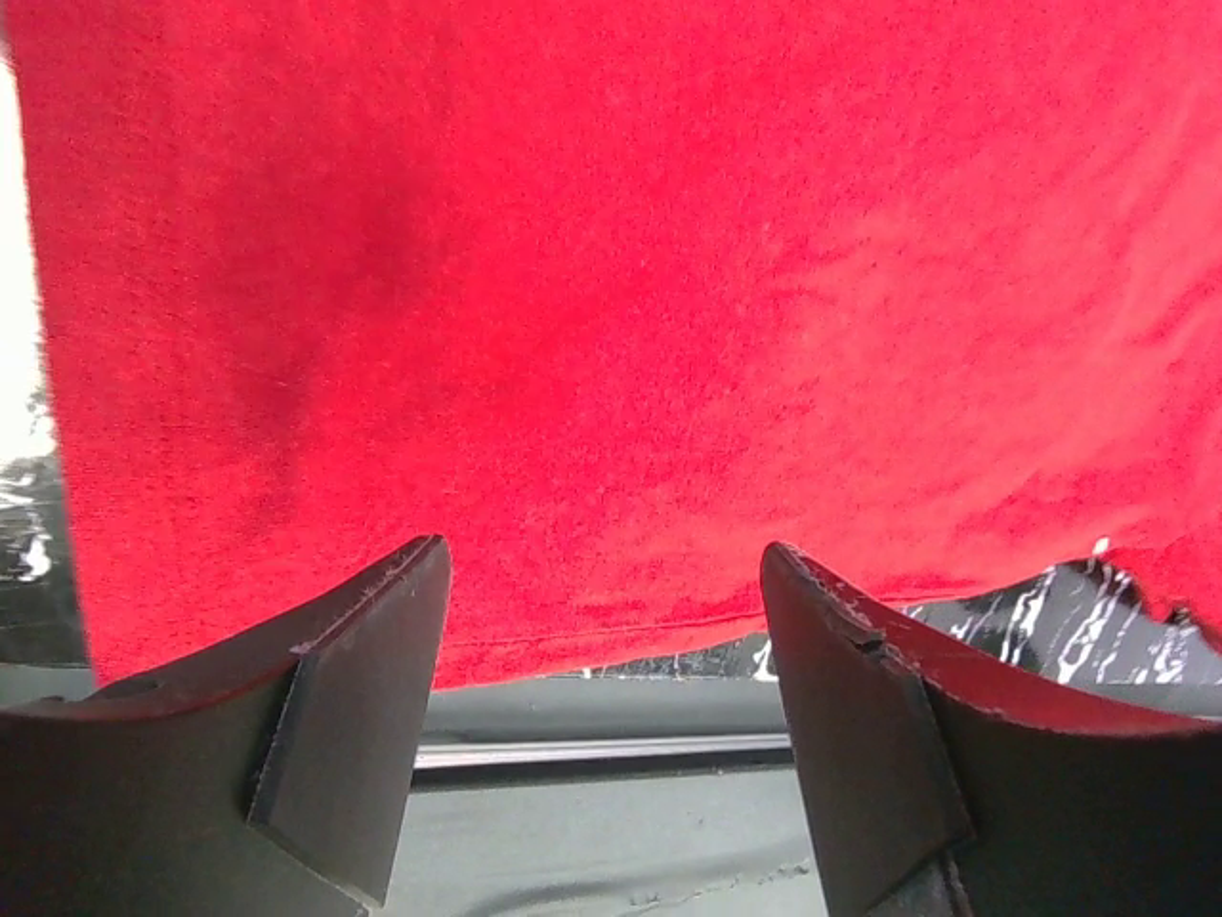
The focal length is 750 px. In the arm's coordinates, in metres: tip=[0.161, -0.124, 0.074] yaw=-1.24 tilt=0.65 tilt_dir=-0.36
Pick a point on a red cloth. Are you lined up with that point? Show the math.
Red cloth: pixel (617, 295)
Spot straight below the gripper: (501, 455)
Gap right in the image ≈ 0.034 m
Gap up in the image ≈ 0.041 m
Image right, in the arm's axes = (cos(yaw), sin(yaw)) = (cos(-1.24), sin(-1.24)) = (0.325, -0.946)
Image up, in the arm's axes = (-sin(yaw), cos(yaw)) = (0.946, 0.325)
Move = gap right × image right + gap up × image up = 0.034 × (0.325, -0.946) + 0.041 × (0.946, 0.325) = (0.050, -0.019) m
Target = tip + move = (0.161, -0.124) + (0.050, -0.019) = (0.211, -0.143) m
Length of the move = √(0.050² + (-0.019)²) = 0.053 m
Lined up (within 0.02 m)? 0.053 ≥ 0.02, so no
